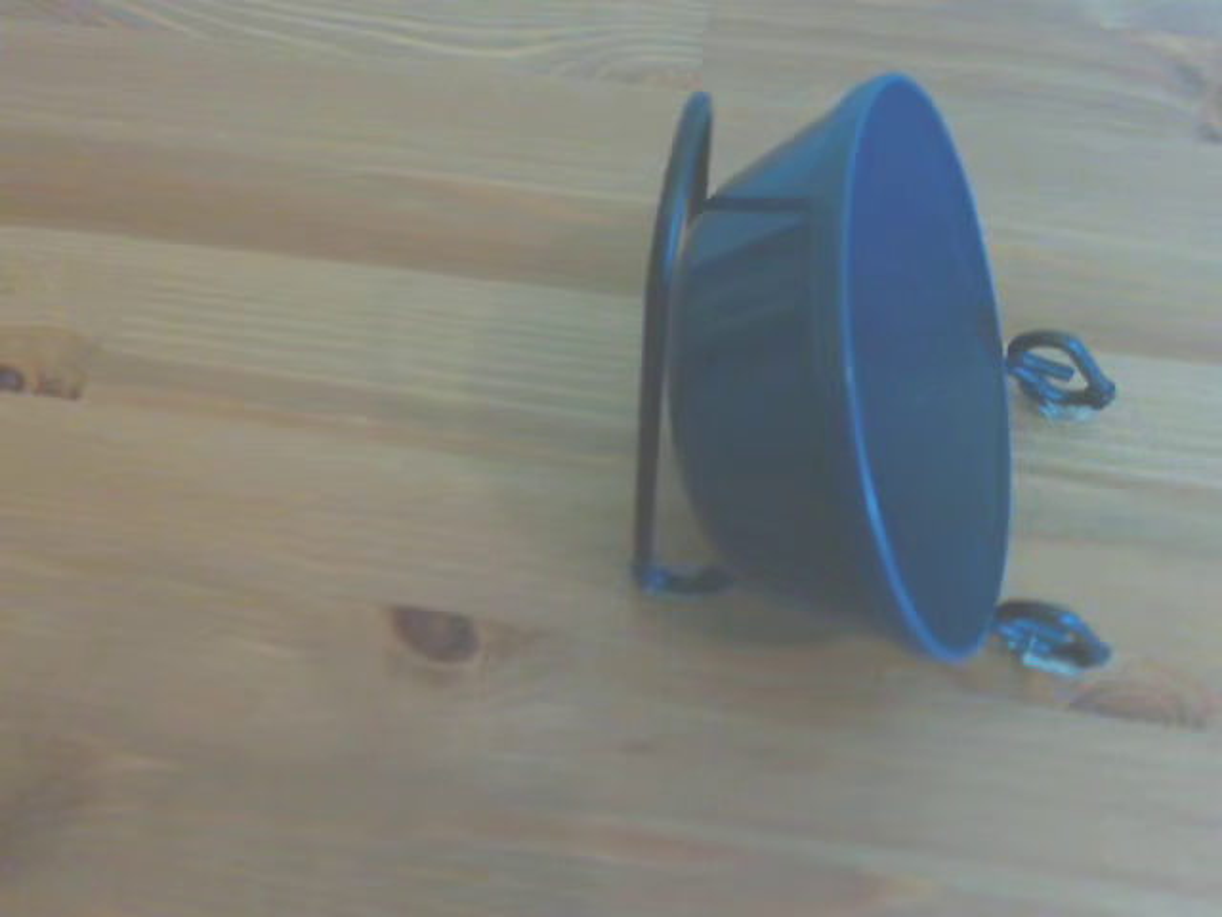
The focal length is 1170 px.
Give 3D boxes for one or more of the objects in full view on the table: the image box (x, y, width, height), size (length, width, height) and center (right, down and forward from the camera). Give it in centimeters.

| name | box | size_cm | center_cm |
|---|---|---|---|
| blue bowl | [638, 75, 477, 586] | [13.3, 9.9, 12.8] | [6.1, -1.9, 27.1] |

